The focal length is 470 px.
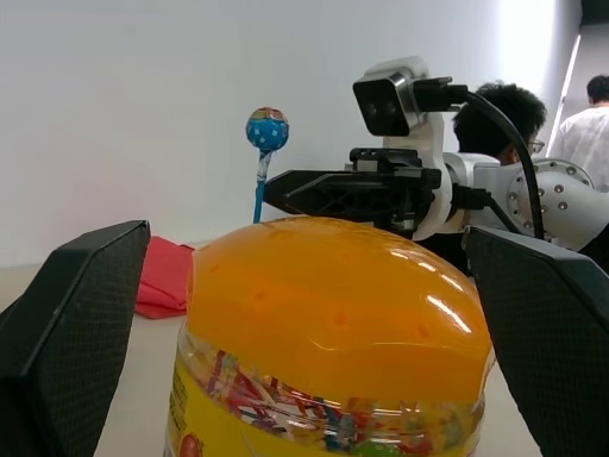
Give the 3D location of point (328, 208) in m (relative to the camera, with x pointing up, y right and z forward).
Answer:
(0.011, 0.013, 0.254)

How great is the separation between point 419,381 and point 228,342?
0.172ft

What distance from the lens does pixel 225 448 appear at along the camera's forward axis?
132mm

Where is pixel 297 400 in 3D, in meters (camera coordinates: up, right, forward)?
(-0.045, -0.002, 0.124)

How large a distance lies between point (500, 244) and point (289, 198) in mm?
163

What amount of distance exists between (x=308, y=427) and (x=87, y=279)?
78 mm

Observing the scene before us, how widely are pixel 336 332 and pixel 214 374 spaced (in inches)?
1.49

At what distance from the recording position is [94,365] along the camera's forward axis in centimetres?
7.1

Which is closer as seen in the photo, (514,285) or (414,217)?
(514,285)

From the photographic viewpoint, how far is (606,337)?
65 millimetres

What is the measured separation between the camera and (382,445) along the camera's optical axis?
0.124m

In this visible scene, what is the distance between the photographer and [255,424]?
127 millimetres

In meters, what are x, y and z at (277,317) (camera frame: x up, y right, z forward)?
(-0.024, -0.007, 0.128)

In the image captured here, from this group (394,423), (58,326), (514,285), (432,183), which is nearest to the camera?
(58,326)

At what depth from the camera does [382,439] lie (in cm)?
12.4

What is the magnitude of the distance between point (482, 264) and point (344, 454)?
2.42 inches

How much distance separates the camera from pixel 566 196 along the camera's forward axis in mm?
308

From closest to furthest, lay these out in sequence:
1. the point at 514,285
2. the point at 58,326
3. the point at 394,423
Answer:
the point at 58,326
the point at 514,285
the point at 394,423

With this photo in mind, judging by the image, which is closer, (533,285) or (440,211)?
(533,285)

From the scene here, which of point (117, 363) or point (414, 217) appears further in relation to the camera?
point (414, 217)

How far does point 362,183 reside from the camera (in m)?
0.257

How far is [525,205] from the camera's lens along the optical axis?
0.304 meters
